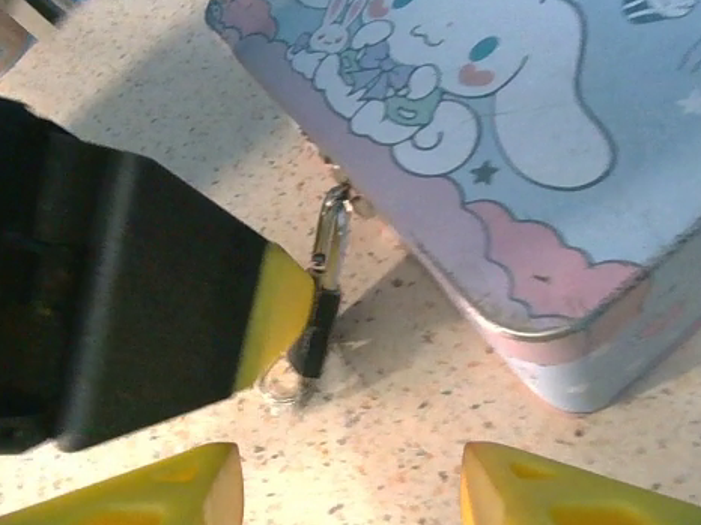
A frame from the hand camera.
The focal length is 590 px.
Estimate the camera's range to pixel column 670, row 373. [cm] 16.2 cm.
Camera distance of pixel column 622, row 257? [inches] I'd estimate 4.2 in.
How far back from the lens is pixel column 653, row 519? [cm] Pixel column 653, row 519 sits about 6.7 cm away.
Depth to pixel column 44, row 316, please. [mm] About 108 mm.
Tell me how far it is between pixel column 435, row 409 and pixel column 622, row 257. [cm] They're about 9.4 cm apart.
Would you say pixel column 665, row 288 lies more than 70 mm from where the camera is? Yes.
